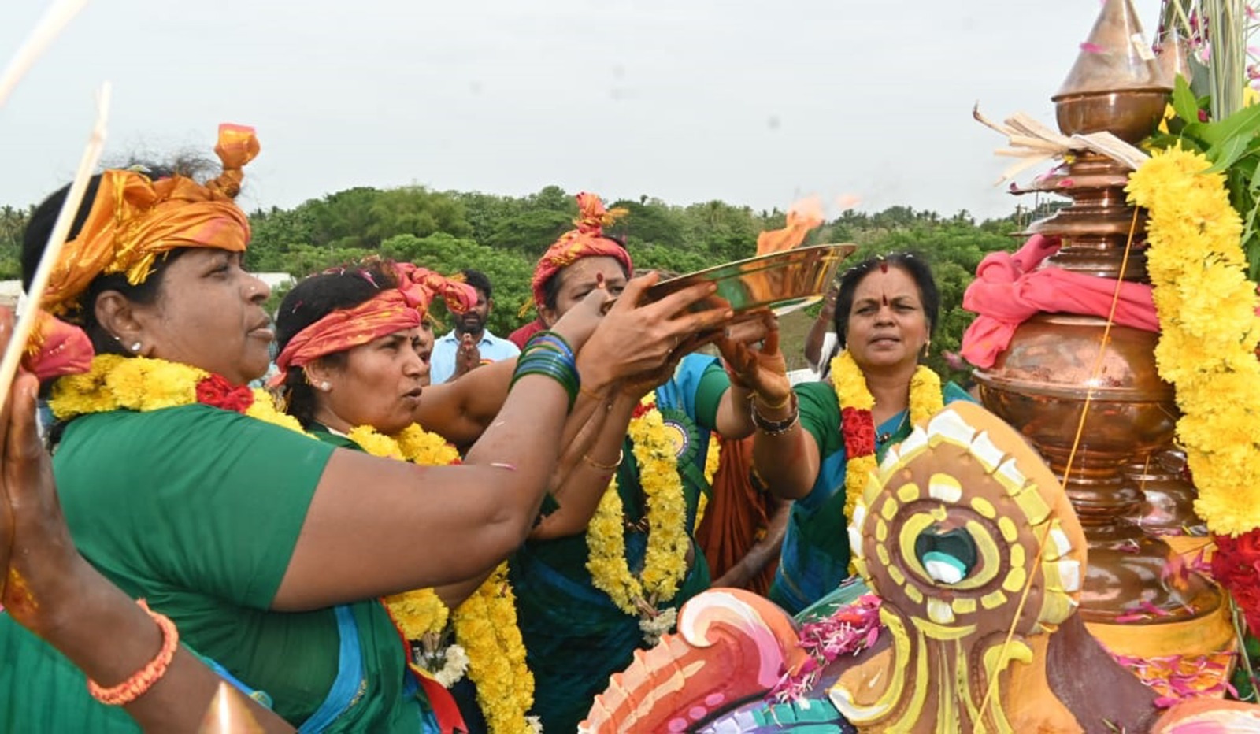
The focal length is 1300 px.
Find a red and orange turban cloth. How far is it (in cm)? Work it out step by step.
Location: (140, 241)
Edges: (27, 347), (256, 138)
Apparent size = sqrt((256 - 27)^2 + (347 - 138)^2) = 310 px
Physical size ≈ 32.6 cm
Distance from the camera = focal length * physical size / apparent size = 1300 * 32.6 / 310 = 136.7 cm
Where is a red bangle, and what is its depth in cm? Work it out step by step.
Location: (144, 672)
Edges: (110, 705), (174, 623)
Apparent size = sqrt((174 - 110)^2 + (705 - 623)^2) = 104 px
Physical size ≈ 8.2 cm
Distance from the camera = focal length * physical size / apparent size = 1300 * 8.2 / 104 = 102.5 cm
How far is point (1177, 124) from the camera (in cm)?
135.0
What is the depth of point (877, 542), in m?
1.094
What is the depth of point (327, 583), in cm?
124.0
